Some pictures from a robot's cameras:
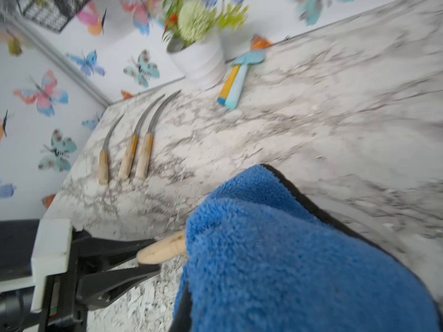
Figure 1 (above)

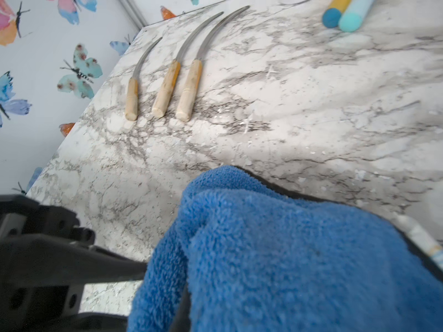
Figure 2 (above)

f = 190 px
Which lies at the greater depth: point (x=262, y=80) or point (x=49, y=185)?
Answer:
Point (x=49, y=185).
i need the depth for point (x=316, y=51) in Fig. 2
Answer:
267mm.
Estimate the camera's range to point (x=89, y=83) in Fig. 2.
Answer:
544mm.
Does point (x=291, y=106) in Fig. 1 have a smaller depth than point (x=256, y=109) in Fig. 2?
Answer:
No.
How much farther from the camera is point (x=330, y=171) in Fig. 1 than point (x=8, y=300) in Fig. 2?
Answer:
195mm.
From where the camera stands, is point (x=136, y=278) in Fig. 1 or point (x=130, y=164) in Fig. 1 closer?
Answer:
Point (x=136, y=278) in Fig. 1.
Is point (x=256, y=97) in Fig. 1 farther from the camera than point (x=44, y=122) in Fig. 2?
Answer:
No.
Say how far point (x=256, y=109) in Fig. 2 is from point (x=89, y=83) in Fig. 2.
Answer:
567mm.
